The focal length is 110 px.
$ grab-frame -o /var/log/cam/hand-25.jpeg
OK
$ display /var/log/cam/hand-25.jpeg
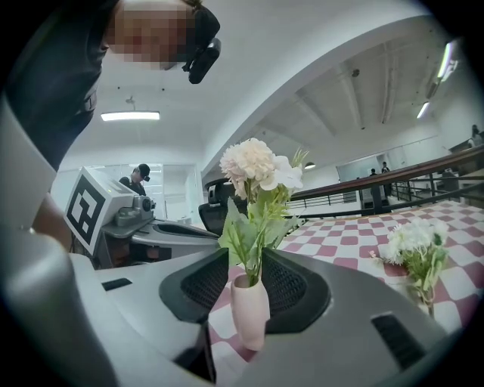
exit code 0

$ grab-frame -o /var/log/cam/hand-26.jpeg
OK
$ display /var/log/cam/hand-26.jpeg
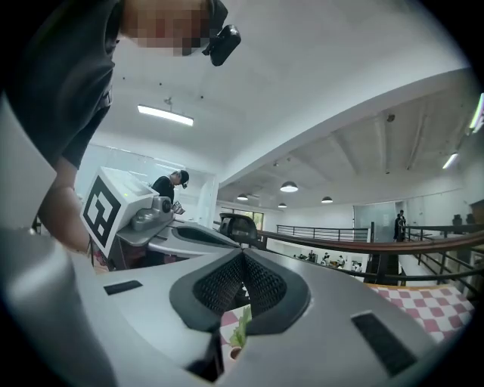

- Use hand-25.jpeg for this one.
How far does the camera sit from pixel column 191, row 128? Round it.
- Approximately 10 ft
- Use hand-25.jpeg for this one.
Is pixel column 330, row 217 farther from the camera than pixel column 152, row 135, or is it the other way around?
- Pixel column 152, row 135
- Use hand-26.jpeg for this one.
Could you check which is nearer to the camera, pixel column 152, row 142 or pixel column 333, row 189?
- Pixel column 152, row 142
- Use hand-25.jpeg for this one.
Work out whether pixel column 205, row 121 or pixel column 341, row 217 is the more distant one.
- Pixel column 205, row 121
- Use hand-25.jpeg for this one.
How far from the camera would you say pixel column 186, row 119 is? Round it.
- Approximately 9 ft
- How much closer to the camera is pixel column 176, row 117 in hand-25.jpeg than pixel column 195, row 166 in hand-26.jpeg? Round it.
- 3 ft
